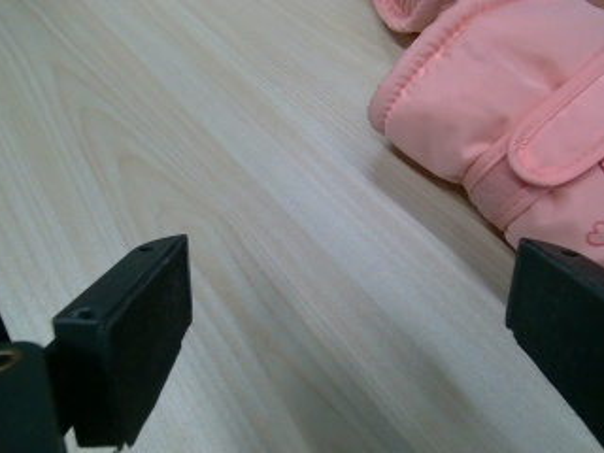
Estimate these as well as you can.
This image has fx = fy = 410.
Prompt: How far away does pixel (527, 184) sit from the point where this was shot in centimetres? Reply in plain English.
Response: From the viewpoint of this photo, pixel (527, 184) is 11.8 cm away.

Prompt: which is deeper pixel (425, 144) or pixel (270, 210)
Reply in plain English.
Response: Out of pixel (425, 144) and pixel (270, 210), the one further from the camera is pixel (270, 210).

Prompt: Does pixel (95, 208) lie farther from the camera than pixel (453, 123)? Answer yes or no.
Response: Yes.

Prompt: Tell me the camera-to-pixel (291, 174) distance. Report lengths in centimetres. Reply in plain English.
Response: The camera sees pixel (291, 174) at a depth of 16.9 cm.

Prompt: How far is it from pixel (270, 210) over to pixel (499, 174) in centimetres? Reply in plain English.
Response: The distance of pixel (270, 210) from pixel (499, 174) is about 8.2 cm.

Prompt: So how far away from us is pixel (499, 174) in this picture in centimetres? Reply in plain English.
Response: The estimated depth of pixel (499, 174) from the camera is 12.2 cm.

